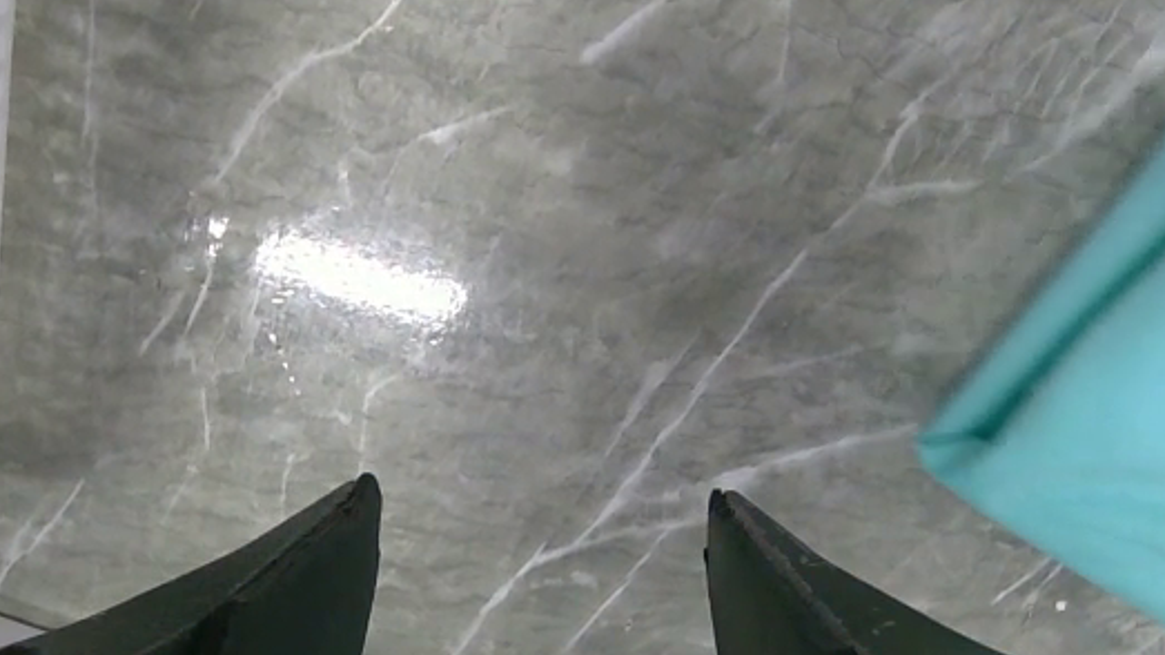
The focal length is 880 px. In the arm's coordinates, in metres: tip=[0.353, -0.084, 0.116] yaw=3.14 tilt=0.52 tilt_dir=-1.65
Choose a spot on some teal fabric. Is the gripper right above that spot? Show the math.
Teal fabric: at (1121, 431)
Going straight down, the gripper lands at: (543, 330)
Offset right in the image: about 0.160 m
Offset up in the image: about -0.023 m
Image right, in the arm's axes = (cos(yaw), sin(yaw)) = (cos(3.14), sin(3.14)) = (-1.000, 0.002)
Image up, in the arm's axes = (-sin(yaw), cos(yaw)) = (-0.002, -1.000)
Move = offset right * image right + offset up * image up = 0.160 * (-1.000, 0.002) + (-0.023) * (-0.002, -1.000) = (-0.160, 0.023) m
Target = tip + move = (0.353, -0.084) + (-0.160, 0.023) = (0.193, -0.061) m
Distance to move = sqrt((-0.160)^2 + 0.023^2) = 0.162 m
Lined up (within 0.02 m)? 0.162 >= 0.02, so no
